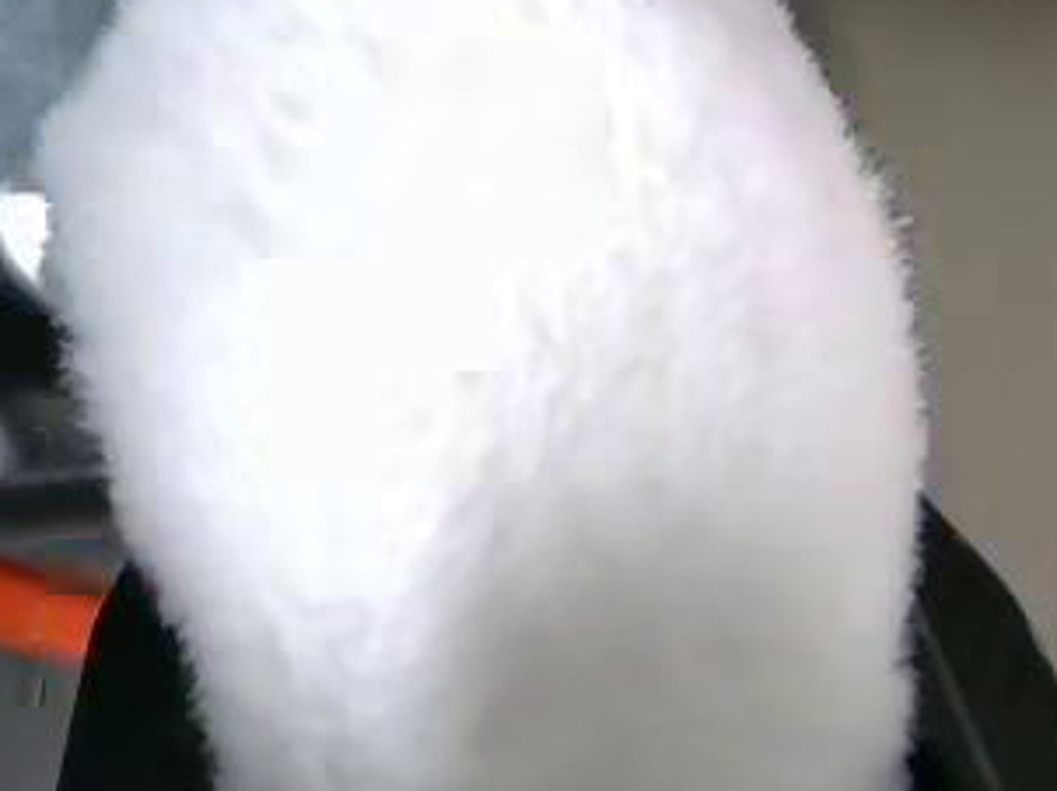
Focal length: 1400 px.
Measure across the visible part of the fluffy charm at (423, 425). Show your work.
Actual span: about 3.8 cm
Edge pixels: (106, 446), (920, 394)
Apparent span = sqrt((920 - 106)^2 + (446 - 394)^2) = 816 px
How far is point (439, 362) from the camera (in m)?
0.059
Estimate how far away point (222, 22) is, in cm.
6.0
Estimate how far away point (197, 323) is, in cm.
6.1
